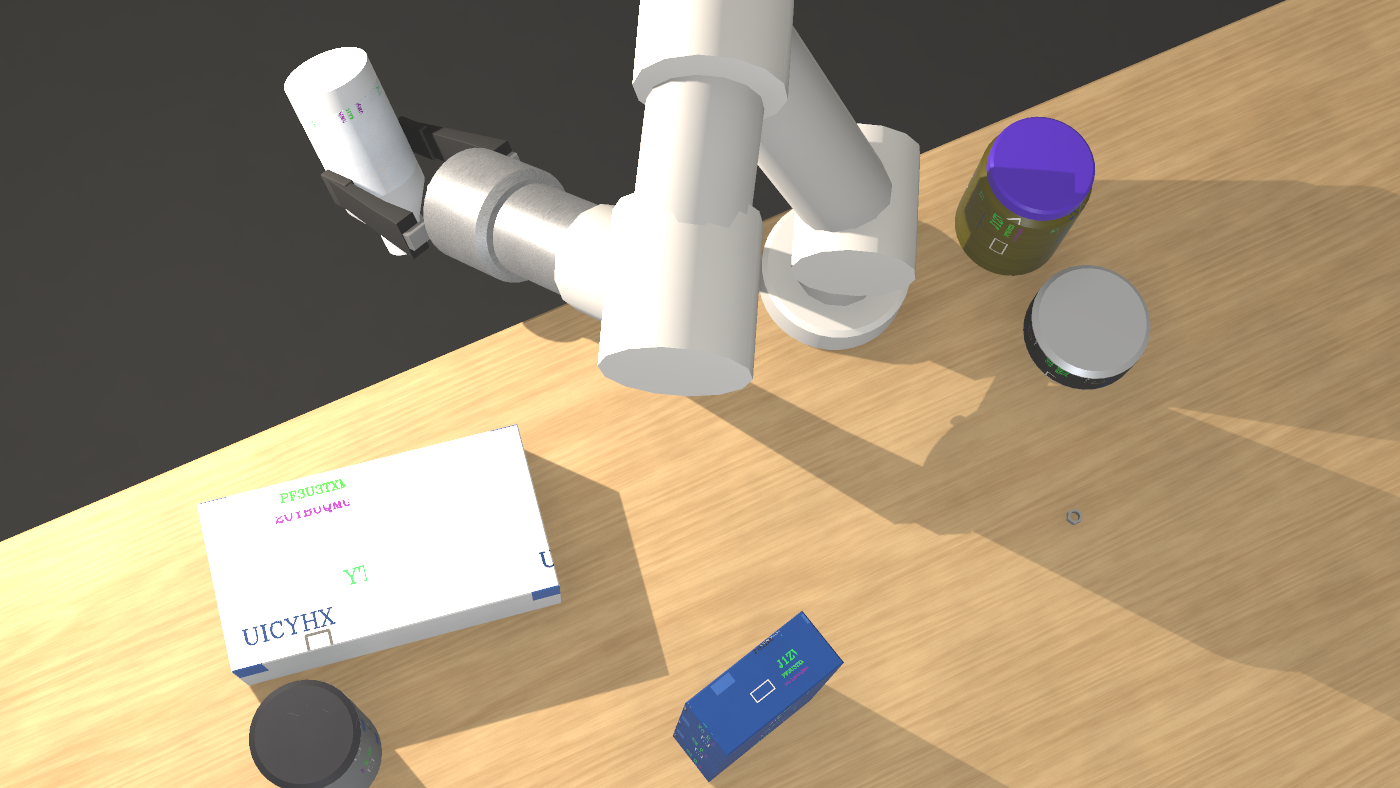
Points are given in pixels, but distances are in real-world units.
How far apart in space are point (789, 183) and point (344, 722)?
16.37 inches

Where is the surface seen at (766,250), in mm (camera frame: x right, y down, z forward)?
(47, -101, 1272)

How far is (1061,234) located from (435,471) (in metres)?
0.459

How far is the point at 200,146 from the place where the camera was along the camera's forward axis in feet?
6.454

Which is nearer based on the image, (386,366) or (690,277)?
(690,277)

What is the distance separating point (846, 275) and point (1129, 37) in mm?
1043

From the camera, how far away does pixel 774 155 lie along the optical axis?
3.388ft

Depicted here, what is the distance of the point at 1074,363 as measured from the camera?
1.259 metres

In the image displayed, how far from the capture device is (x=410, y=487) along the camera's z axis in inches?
46.42

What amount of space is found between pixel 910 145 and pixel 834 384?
197mm

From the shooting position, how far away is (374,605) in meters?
1.155

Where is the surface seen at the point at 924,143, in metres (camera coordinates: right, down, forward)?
(0.252, -0.281, 2.019)

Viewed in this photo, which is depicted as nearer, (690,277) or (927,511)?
(690,277)

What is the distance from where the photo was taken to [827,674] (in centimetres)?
104.8

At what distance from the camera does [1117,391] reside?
129.2 cm

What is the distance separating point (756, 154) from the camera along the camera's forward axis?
943 millimetres

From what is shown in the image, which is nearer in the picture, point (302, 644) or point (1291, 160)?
point (302, 644)

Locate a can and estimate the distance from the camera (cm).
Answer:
[314,738], 106.9 cm
